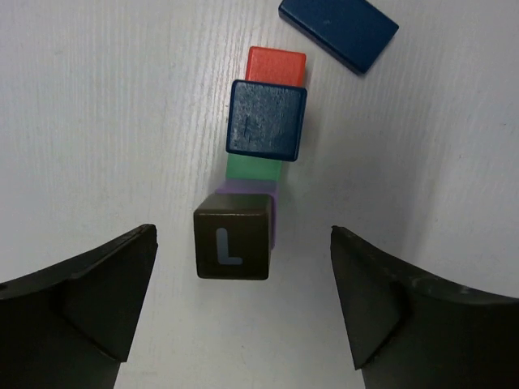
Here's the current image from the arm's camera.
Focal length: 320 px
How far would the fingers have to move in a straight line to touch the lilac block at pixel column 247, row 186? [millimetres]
It measures 24 millimetres.

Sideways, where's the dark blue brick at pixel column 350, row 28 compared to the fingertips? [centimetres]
Just about 5.7 centimetres right.

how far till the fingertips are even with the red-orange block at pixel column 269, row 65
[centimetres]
Still 7.4 centimetres.

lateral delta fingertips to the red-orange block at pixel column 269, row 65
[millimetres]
About 13 millimetres right, I think.

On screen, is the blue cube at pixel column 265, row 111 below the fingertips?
No.

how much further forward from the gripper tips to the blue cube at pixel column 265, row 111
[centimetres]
2.5 centimetres forward.

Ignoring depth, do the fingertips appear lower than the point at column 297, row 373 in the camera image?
No.

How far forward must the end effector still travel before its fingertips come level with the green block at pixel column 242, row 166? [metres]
About 0.044 metres.

